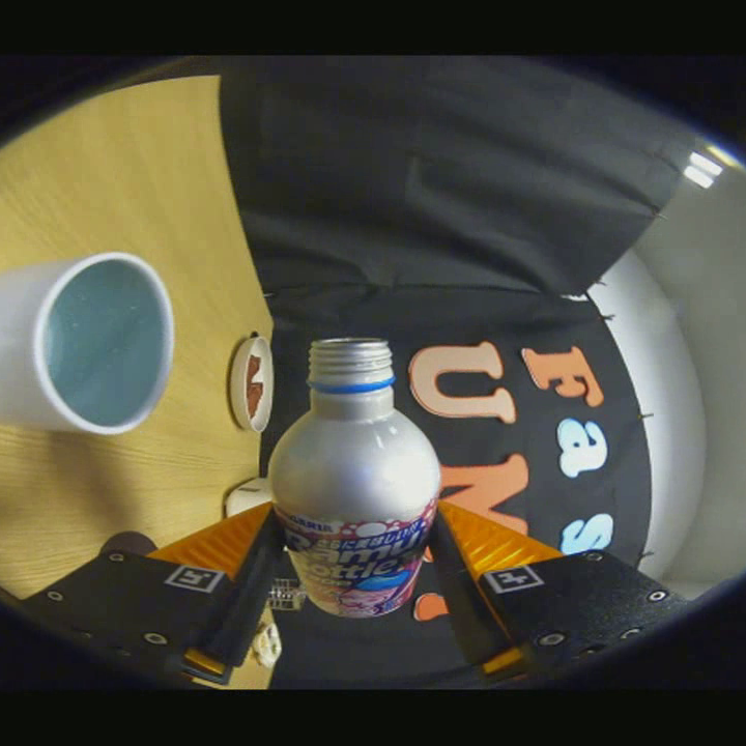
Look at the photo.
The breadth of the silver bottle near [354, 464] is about 0.060 m.
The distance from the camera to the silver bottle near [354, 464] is 0.103 m.
